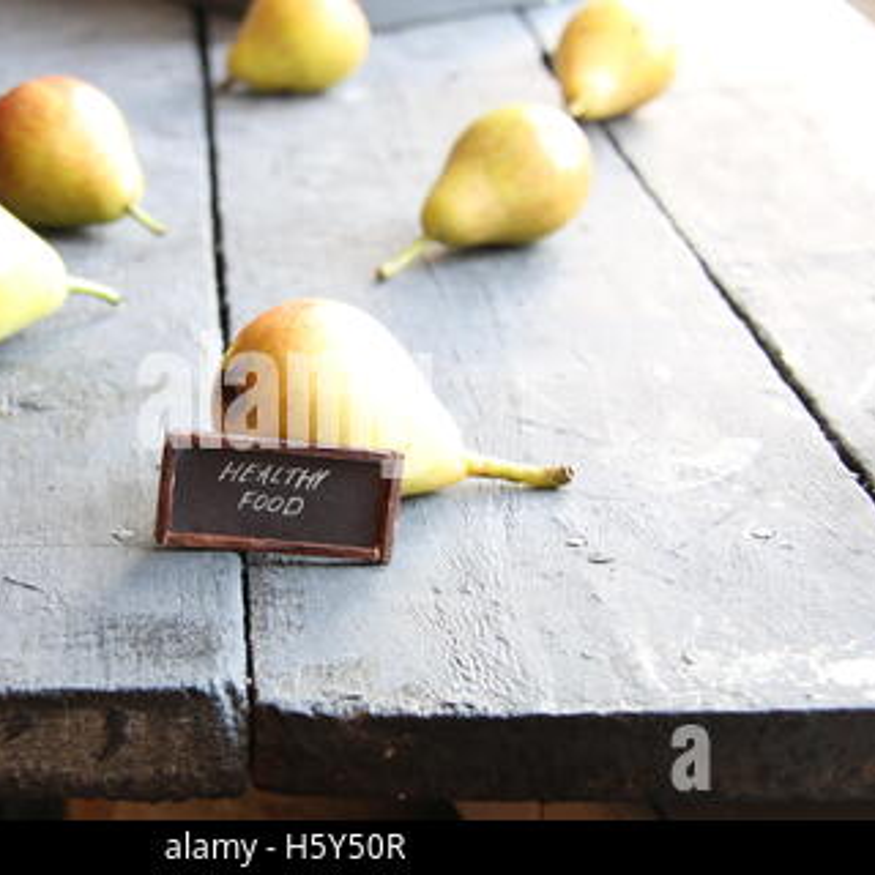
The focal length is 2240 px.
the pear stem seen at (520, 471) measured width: 0.005 m
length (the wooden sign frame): 0.072 m
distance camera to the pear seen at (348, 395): 0.698 m
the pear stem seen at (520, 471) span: 0.034 m
